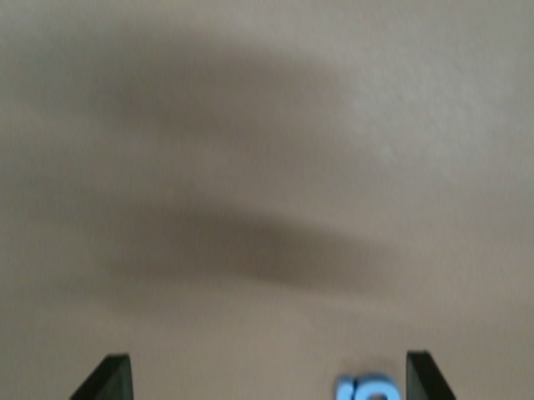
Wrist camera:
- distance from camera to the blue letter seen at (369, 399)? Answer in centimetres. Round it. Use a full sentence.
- The estimated depth of the blue letter seen at (369, 399) from the camera is 24 centimetres.
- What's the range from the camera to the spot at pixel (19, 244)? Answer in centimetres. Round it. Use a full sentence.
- Judging by eye, the spot at pixel (19, 244) is 24 centimetres from the camera.
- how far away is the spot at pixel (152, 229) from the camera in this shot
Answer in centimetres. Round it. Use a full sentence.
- The spot at pixel (152, 229) is at a depth of 23 centimetres.
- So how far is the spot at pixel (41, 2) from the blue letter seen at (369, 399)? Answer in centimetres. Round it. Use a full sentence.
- From the spot at pixel (41, 2) to the blue letter seen at (369, 399) it is 25 centimetres.
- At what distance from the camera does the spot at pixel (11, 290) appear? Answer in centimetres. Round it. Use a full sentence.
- In camera coordinates, the spot at pixel (11, 290) has a depth of 24 centimetres.
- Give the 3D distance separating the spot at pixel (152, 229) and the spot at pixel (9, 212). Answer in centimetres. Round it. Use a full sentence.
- The spot at pixel (9, 212) lies at a distance from the spot at pixel (152, 229) of about 7 centimetres.
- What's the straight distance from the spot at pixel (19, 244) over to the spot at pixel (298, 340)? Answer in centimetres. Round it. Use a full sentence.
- The spot at pixel (298, 340) lies at a distance from the spot at pixel (19, 244) of about 15 centimetres.
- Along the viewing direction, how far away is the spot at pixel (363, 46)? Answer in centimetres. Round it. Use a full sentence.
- The photo places the spot at pixel (363, 46) at a depth of 20 centimetres.
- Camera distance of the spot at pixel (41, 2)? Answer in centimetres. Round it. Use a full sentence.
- The spot at pixel (41, 2) appears at a camera distance of 21 centimetres.
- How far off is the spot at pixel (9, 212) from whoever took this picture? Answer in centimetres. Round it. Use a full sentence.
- The spot at pixel (9, 212) has a depth from the camera of 23 centimetres.
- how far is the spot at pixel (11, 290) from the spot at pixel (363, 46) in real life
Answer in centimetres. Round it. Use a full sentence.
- Between the spot at pixel (363, 46) and the spot at pixel (11, 290), the distance is 21 centimetres.
